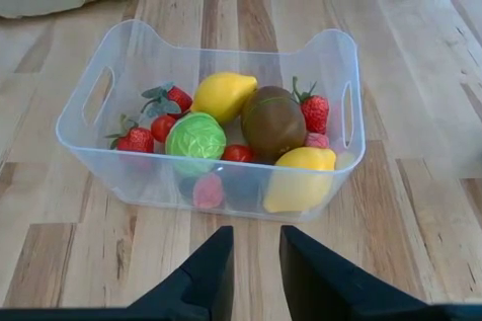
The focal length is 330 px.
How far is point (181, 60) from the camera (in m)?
0.313
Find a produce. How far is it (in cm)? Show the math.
Location: (227, 87)
Opposite edges: (200, 83), (243, 103)
Apparent size = sqrt((243 - 200)^2 + (103 - 83)^2) = 47 px
Real size ≈ 4.2 cm
Distance from the camera = focal length * real size / apparent size = 330 * 4.2 / 47 = 29.5 cm
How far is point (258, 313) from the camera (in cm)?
22.4
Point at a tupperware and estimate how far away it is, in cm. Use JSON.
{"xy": [141, 62], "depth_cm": 31.7}
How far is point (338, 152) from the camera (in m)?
0.265
